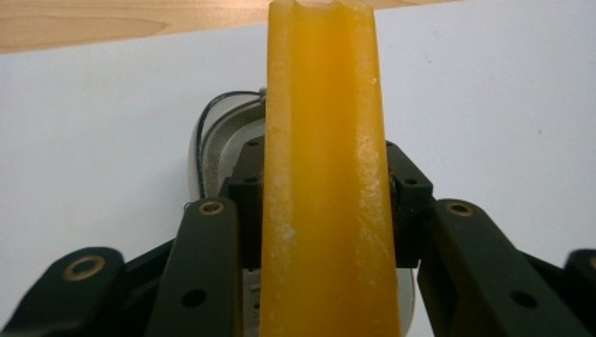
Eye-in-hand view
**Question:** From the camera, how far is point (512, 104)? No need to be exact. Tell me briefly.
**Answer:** The camera is separated from point (512, 104) by 24 centimeters.

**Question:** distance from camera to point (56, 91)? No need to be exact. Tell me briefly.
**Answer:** From where the picture was taken, point (56, 91) is about 17 centimeters away.

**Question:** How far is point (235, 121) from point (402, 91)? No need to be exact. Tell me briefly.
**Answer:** As the crow flies, point (235, 121) to point (402, 91) is 13 centimeters.

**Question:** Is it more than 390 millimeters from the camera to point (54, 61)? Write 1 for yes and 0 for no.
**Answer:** 0

